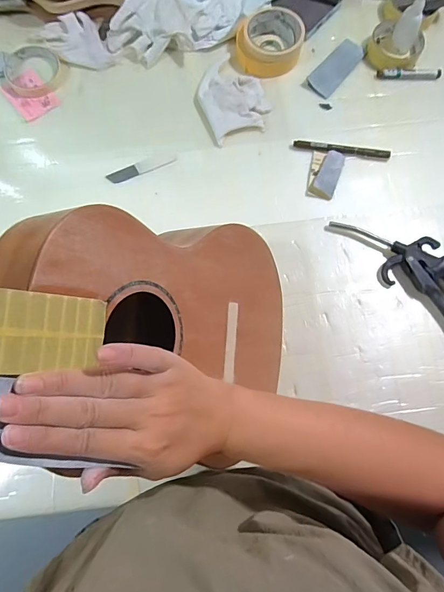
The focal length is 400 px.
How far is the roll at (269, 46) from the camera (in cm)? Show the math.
Edges: (269, 5), (269, 78)
Actual span parallel to the image plane ≈ 10.8 cm
Apparent span = 78 − 5 = 73 px
Depth = focal length × actual span ÷ apparent span = 400 × 10.8 ÷ 73 = 59.2 cm
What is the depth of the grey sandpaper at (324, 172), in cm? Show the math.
Edges: (335, 151), (318, 198)
Actual span parallel to the image plane ≈ 7.0 cm
Apparent span = √((335 − 318)² + (198 − 151)²) = 50 px
Depth = focal length × actual span ÷ apparent span = 400 × 7.0 ÷ 50 = 56.0 cm
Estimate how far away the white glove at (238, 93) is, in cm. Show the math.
Edges: (222, 51), (255, 128)
Actual span parallel to the image plane ≈ 12.5 cm
Apparent span = √((255 − 222)² + (128 − 51)²) = 84 px
Depth = focal length × actual span ÷ apparent span = 400 × 12.5 ÷ 84 = 59.5 cm
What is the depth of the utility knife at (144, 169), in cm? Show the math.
Edges: (109, 181), (173, 156)
Actual span parallel to the image plane ≈ 9.8 cm
Apparent span = √((173 − 109)² + (181 − 156)²) = 69 px
Depth = focal length × actual span ÷ apparent span = 400 × 9.8 ÷ 69 = 56.8 cm
